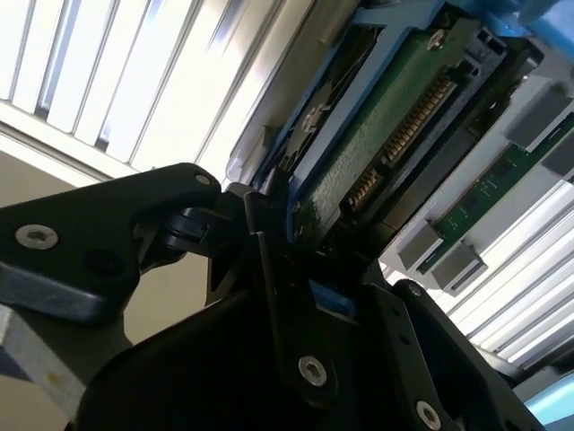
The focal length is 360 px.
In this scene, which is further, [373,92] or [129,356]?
[373,92]

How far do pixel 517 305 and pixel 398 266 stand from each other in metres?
0.130

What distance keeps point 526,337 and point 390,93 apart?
1.125 feet

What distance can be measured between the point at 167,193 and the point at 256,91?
14.5 centimetres

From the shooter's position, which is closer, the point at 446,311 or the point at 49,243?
the point at 49,243

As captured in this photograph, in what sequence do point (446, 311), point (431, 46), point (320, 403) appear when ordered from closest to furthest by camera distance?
point (320, 403), point (431, 46), point (446, 311)

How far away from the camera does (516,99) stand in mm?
220

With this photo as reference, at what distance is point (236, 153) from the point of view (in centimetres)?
24.1

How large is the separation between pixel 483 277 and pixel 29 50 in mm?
368

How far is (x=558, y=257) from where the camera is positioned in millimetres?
288

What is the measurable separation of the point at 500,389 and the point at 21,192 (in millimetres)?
314

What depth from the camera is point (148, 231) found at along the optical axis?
93 mm

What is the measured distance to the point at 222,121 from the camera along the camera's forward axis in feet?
0.765

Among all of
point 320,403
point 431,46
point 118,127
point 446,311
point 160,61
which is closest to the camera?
point 320,403

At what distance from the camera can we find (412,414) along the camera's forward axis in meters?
0.067

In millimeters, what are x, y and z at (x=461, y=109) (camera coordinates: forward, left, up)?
(91, -45, 27)

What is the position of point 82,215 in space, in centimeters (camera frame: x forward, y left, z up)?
(7.7, 4.4, 0.0)

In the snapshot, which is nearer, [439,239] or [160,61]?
[160,61]

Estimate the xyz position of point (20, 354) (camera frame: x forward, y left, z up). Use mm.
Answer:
(63, 48, -25)

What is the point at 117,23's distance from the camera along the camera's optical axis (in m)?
0.205

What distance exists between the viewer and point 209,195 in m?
0.108

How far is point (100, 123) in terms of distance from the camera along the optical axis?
0.773 feet

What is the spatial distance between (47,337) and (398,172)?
0.289 feet
